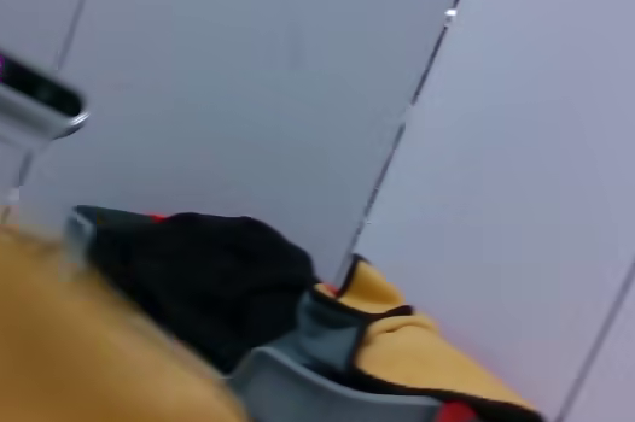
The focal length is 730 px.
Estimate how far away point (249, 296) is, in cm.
66.6
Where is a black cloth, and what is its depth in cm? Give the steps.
Location: (222, 282)
Edges: (147, 222), (288, 331)
Apparent span = √((288 - 147)² + (331 - 222)²) = 178 px
Actual span ≈ 17.2 cm
Distance from the camera = focal length × actual span / apparent span = 730 × 17.2 / 178 = 70.5 cm
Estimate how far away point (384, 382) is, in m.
0.536
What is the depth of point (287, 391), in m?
0.483
